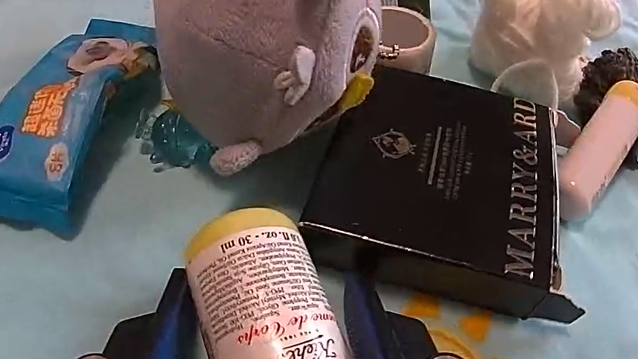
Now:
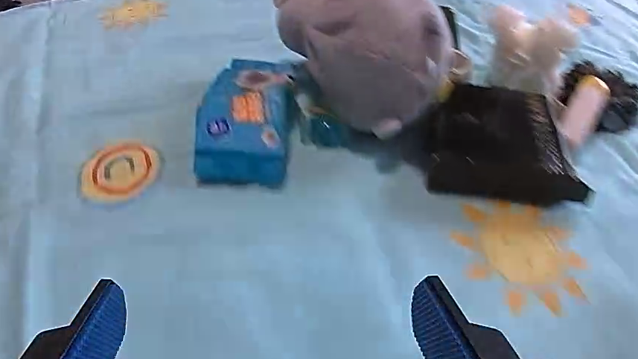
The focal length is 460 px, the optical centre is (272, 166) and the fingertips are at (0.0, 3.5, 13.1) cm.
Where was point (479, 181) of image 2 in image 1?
[380, 263]
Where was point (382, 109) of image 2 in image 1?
[225, 124]
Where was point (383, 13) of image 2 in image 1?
out of view
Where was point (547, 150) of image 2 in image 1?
[525, 212]
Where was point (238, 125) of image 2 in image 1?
[23, 139]
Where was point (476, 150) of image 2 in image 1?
[387, 208]
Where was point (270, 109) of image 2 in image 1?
[73, 113]
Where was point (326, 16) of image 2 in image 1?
out of view
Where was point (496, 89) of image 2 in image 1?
[465, 89]
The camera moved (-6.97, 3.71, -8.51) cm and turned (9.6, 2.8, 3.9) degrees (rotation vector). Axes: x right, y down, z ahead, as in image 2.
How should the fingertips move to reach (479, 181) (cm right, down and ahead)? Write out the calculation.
Match in image 1: (380, 263)
Lens distortion: significant, but it mostly cancels in the depth
Without the rotation = (380, 263) rotated by (-9.6, -2.8, -3.9) degrees = (371, 338)
Parallax in y = 338 - 181 = 157 px
Pixels from centre = 338 - 166 = 172 px
Depth = (focal length · move down - pixels from centre · move ahead) / parallax = (460 · 3.71 - 172 · (-8.51)) / 157 = (1706.6 - (-1463.72)) / 157 = 3170.32 / 157 = 20.2 cm
Right of the camera ≈ 9.8 cm
Down from the camera ≈ 0.7 cm
Offset = (right, down, depth) - fingertips = (9.8, 0.7, 20.2) - (0.0, 3.5, 13.1) = (9.8, -2.8, 7.1) cm
Between the fingers? no
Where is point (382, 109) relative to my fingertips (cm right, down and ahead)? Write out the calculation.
Match in image 1: (225, 124)
Lens distortion: small
Without the rotation = (225, 124) rotated by (-9.6, -2.8, -3.9) degrees = (202, 205)
Parallax in x = 202 - 382 = -180 px
Pixels from centre = 202 - 272 = -70 px
Depth = (focal length · move right - pixels from centre · move ahead) / parallax = (460 · (-6.97) - (-70) · (-8.51)) / (-180) = (-3206.2 - 595.7) / (-180) = -3801.9 / (-180) = 21.1 cm
Right of the camera = (x - centre x) · depth / focal length = (382 - 272) · 21.1 / 460 = 5.0 cm
Down from the camera = (y - centre y) · depth / focal length = (109 - 166) · 21.1 / 460 = -2.6 cm
Offset = (right, down, depth) - fingertips = (5.0, -2.6, 21.1) - (0.0, 3.5, 13.1) = (5.0, -6.1, 8.0) cm
Between the fingers? no
